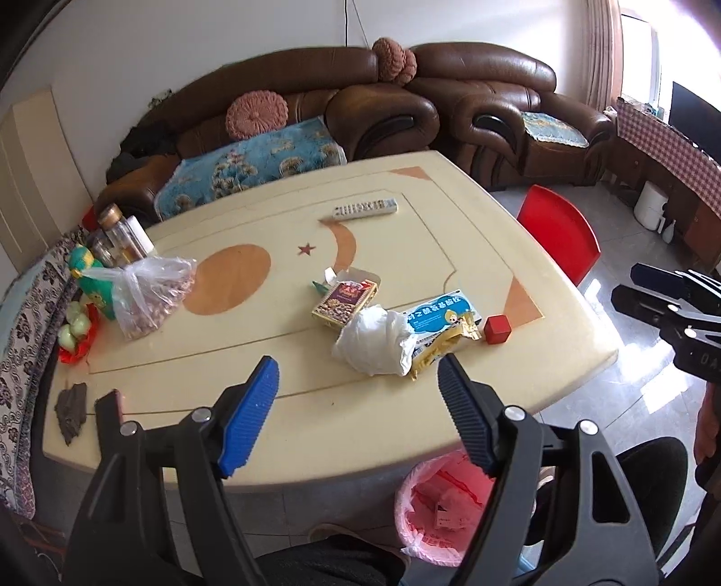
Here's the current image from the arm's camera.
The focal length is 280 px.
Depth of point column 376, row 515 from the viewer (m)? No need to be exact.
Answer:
0.56 m
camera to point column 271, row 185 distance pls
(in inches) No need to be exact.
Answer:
30 in
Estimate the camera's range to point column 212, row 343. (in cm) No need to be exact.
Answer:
42 cm
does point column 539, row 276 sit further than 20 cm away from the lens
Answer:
Yep
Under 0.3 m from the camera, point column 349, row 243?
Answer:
Nope
